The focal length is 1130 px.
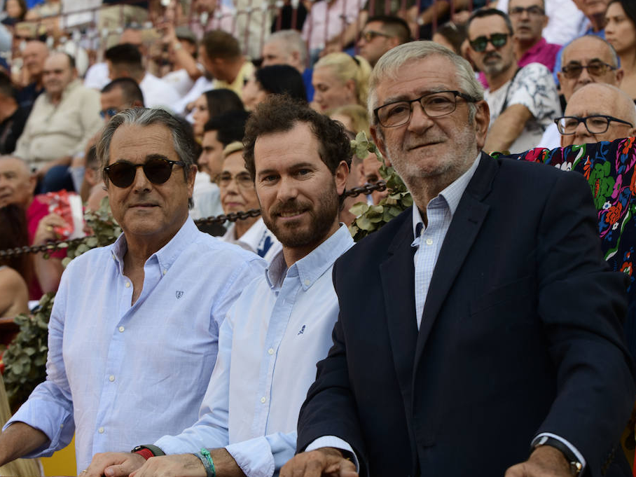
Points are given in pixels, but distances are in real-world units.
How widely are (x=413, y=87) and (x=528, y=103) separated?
3.76 m

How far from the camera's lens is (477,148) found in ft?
10.1

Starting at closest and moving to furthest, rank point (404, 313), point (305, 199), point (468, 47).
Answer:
point (404, 313)
point (305, 199)
point (468, 47)

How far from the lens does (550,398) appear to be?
2.62 m

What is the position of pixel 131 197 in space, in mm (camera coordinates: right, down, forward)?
(-672, -146, 4061)

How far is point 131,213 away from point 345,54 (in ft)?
14.9

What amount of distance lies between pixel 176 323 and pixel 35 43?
33.6ft

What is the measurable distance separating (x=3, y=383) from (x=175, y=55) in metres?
7.72

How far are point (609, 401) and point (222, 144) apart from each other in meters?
5.42

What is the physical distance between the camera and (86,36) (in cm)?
1535

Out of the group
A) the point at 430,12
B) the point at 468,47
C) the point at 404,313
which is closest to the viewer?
the point at 404,313

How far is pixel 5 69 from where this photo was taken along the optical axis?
1440 centimetres

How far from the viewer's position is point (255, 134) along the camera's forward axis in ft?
12.5

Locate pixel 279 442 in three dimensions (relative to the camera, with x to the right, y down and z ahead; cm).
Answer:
(-11, 56, 310)

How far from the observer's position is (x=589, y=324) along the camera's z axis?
246 centimetres

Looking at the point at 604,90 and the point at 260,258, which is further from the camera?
the point at 604,90

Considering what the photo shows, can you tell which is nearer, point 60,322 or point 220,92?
point 60,322

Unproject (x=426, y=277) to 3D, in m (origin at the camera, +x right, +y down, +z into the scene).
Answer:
(0.27, 0.10, 2.84)

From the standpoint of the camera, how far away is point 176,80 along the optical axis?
12131mm

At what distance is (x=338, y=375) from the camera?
296 centimetres

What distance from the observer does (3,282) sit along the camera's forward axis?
7494mm

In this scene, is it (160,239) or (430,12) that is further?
(430,12)

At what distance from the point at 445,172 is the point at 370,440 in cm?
72
